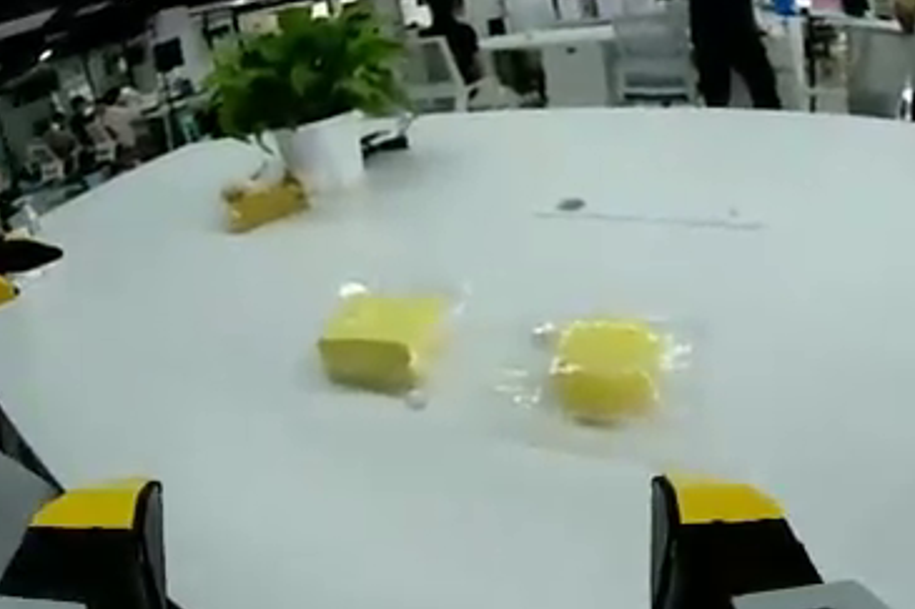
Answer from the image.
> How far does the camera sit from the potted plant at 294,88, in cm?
I'd estimate 79.4 centimeters.
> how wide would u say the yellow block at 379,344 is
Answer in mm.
92 millimeters or so.
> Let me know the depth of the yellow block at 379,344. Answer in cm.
Close to 39.9 centimeters.
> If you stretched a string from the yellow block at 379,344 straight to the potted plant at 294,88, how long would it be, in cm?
Approximately 53.8 centimeters.
